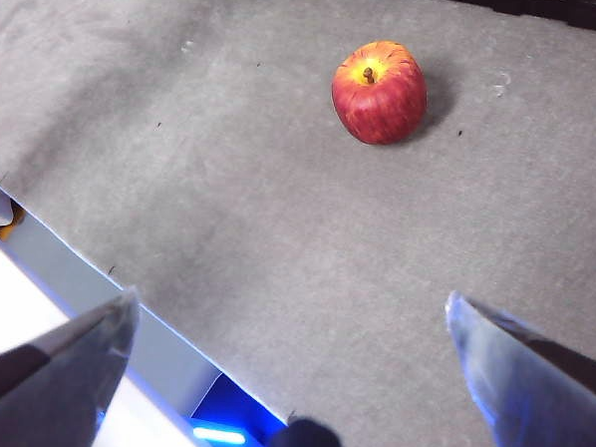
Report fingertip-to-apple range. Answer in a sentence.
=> Right now, the apple is 0.23m from the gripper tips.
